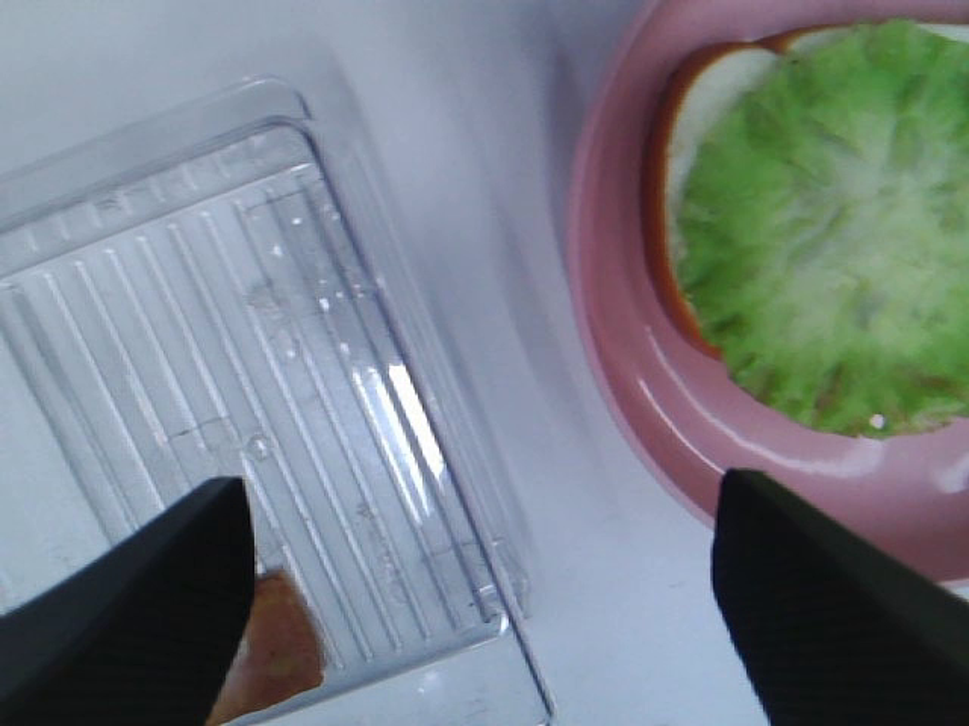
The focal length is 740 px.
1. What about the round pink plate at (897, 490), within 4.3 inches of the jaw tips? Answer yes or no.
no
